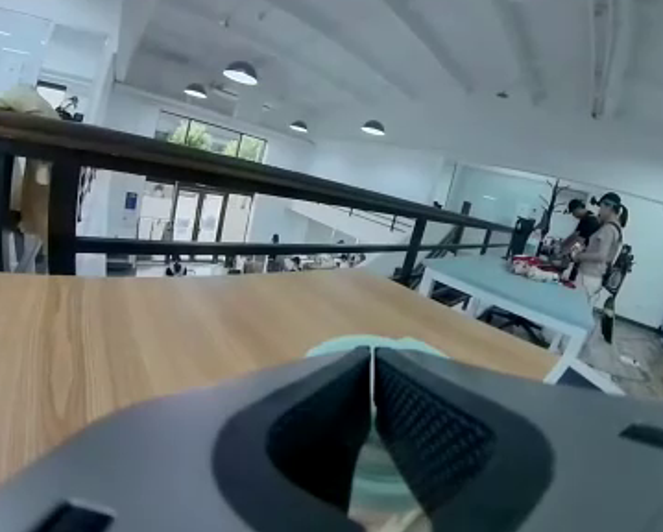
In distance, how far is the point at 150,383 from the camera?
0.940 feet

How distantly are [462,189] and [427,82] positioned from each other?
7.179ft

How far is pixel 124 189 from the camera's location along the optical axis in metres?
4.882

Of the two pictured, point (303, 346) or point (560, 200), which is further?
point (560, 200)

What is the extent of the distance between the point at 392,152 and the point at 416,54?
2.200 m

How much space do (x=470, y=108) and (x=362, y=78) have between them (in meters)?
2.146

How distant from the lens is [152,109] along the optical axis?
4.803m

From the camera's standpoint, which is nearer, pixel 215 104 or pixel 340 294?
pixel 340 294

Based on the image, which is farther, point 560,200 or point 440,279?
point 560,200

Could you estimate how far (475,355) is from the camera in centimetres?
52.2

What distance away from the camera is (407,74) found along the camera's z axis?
159.69 inches

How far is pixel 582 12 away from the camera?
133.3 centimetres

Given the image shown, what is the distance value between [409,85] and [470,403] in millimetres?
5700

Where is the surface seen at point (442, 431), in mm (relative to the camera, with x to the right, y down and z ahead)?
(29, 47, 71)

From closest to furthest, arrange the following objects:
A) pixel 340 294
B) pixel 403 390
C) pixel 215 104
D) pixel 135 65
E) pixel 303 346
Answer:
pixel 403 390 → pixel 303 346 → pixel 340 294 → pixel 135 65 → pixel 215 104

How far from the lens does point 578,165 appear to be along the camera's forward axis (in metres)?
3.242

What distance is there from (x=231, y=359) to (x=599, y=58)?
3.976 metres

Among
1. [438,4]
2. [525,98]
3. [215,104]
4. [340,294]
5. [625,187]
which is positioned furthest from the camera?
[215,104]

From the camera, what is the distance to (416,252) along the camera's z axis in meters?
1.391

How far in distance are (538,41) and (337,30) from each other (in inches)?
110.69

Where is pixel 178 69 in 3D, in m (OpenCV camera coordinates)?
(-3.217, -3.754, 4.403)

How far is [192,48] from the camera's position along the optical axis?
403.2 cm

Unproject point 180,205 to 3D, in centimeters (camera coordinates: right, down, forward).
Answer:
(-351.1, -126.9, 599.9)
